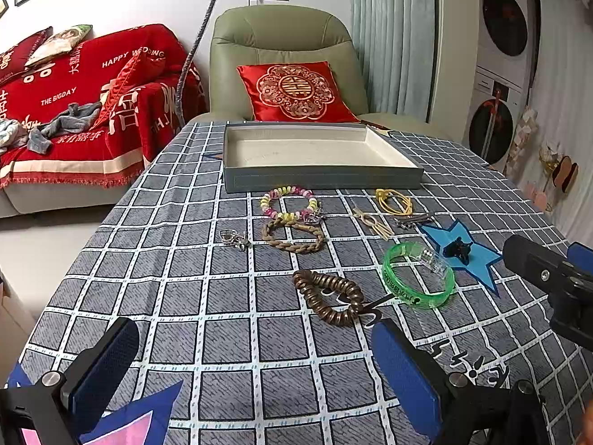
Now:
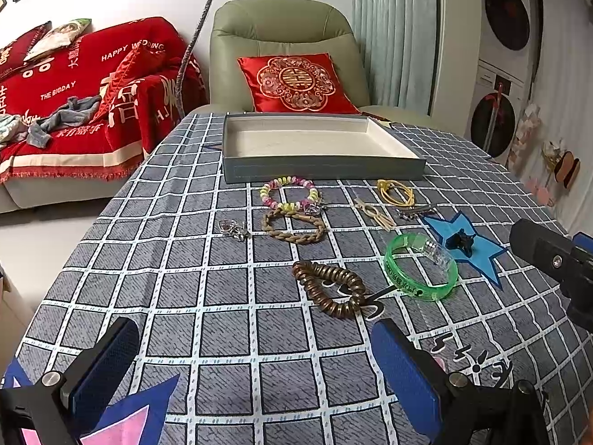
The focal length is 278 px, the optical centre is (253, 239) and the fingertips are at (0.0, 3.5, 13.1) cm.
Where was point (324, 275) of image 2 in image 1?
[323, 284]
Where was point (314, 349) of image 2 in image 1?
[313, 356]
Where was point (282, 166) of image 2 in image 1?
[282, 176]
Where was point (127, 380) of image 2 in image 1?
[131, 386]
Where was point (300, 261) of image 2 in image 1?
[300, 270]
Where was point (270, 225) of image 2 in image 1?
[271, 235]
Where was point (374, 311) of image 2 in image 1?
[372, 319]
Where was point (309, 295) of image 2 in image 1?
[309, 304]
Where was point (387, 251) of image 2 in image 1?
[385, 260]
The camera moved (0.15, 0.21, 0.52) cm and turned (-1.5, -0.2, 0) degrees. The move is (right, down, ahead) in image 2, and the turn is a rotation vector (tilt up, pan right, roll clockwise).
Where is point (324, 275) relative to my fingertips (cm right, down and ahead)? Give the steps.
In image 1: (323, 284)
Lens distortion: small
With the camera's turn undone = (323, 284) rotated by (1.5, 0.2, 0) degrees = (324, 277)
Shift in y = 277 − 275 = 2 px, too small to triangulate
Estimated depth ≈ 21.6 cm
Right of the camera = (x − centre x) × depth ÷ focal length = (324 − 253) × 21.6 ÷ 278 = 5.5 cm
Down from the camera = (y − centre y) × depth ÷ focal length = (275 − 239) × 21.6 ÷ 278 = 2.8 cm
From the fingertips = (right, down, depth) − fingertips = (5.5, 2.8, 21.6) − (0.0, 3.5, 13.1) = (5.5, -0.7, 8.5) cm
Between the fingers? no
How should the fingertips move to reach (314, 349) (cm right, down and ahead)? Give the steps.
In image 1: (313, 356)
Lens distortion: small
With the camera's turn undone = (313, 356) rotated by (1.5, 0.2, 0) degrees = (313, 348)
Shift in x = 313 − 314 = -1 px, too small to triangulate
Estimated depth ≈ 17.3 cm
Right of the camera ≈ 4.0 cm
Down from the camera ≈ 7.3 cm
From the fingertips = (right, down, depth) − fingertips = (4.0, 7.3, 17.3) − (0.0, 3.5, 13.1) = (4.0, 3.8, 4.2) cm
Between the fingers? no
